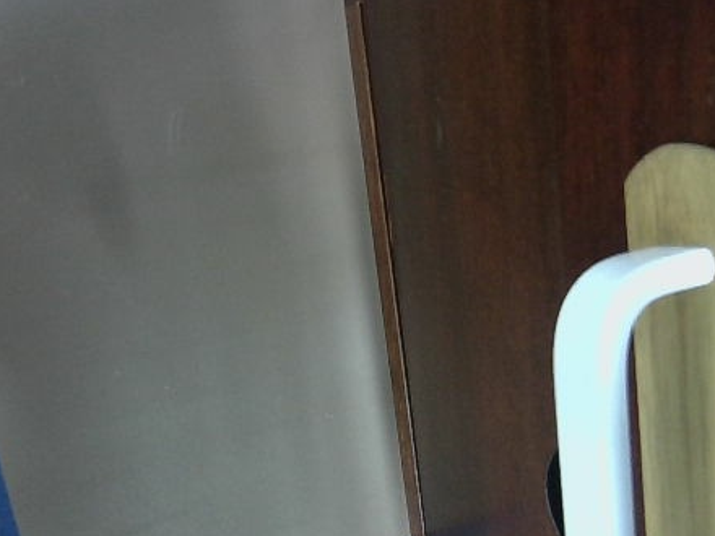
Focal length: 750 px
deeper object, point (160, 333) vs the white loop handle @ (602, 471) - Point (160, 333)
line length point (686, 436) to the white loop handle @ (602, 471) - 0.029 metres
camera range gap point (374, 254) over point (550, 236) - 0.098 metres
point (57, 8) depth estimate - 0.248 metres
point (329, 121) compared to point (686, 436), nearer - Point (686, 436)
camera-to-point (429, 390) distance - 0.279 metres
